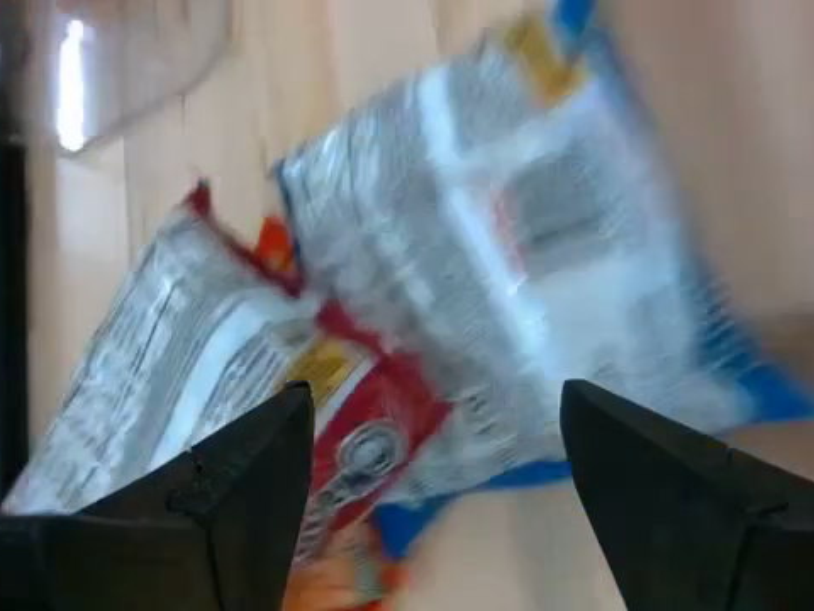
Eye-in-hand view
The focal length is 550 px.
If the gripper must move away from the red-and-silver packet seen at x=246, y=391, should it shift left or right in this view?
Right

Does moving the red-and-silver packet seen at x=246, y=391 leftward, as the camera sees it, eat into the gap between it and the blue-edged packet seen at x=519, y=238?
No

